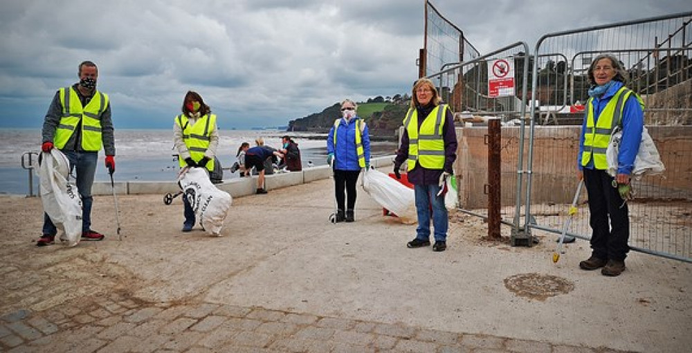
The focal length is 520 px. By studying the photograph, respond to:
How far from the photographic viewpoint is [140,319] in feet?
12.1

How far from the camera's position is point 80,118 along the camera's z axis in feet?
19.1

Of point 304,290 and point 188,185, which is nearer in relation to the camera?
point 304,290

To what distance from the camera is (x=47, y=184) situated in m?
5.56

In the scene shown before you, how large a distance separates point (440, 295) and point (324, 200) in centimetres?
585

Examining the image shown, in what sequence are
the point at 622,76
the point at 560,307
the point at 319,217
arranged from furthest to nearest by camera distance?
the point at 319,217 → the point at 622,76 → the point at 560,307

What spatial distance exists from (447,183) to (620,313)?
7.22 ft

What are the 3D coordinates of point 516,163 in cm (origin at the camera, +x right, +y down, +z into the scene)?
(244, -19, 746)

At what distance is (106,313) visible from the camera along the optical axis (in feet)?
12.6

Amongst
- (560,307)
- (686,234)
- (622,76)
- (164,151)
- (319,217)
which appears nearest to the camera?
(560,307)

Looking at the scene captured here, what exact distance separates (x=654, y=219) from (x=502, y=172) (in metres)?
2.01

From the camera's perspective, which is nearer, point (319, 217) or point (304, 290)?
point (304, 290)

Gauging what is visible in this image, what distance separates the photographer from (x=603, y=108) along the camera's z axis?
4.35 metres

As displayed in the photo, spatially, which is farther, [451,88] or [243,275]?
[451,88]

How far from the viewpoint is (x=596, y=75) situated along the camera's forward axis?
14.4 feet

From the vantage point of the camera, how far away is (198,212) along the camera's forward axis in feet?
20.6

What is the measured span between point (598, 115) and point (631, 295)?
1506 millimetres

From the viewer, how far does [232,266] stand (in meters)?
4.90

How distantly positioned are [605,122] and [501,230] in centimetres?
228

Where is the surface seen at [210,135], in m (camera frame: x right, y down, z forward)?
(-1.75, -0.53, 6.70)

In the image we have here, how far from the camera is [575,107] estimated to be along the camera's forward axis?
708 centimetres

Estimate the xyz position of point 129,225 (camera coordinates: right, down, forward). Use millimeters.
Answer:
(-2952, 673, 7090)

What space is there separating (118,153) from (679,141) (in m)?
34.3
